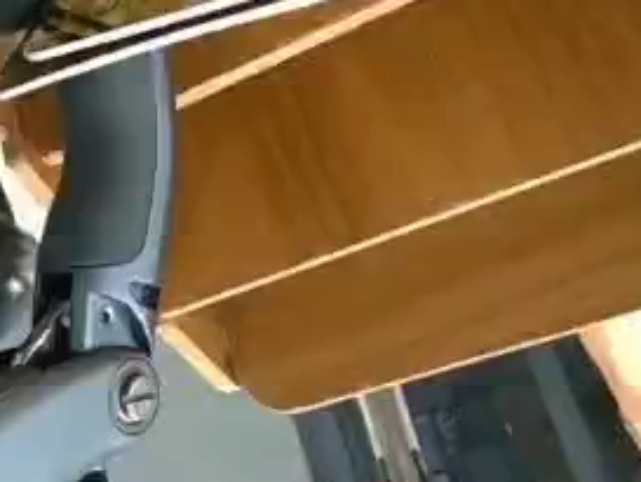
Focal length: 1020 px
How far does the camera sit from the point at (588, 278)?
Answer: 20.5 centimetres.
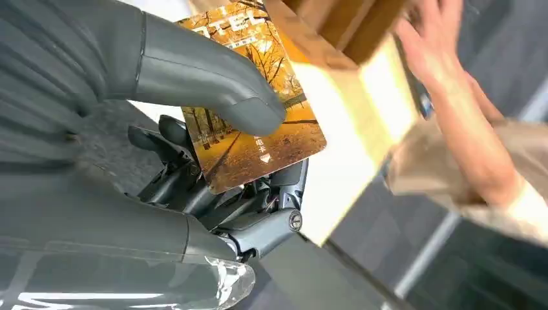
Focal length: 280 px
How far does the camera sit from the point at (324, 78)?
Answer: 47.0 centimetres.
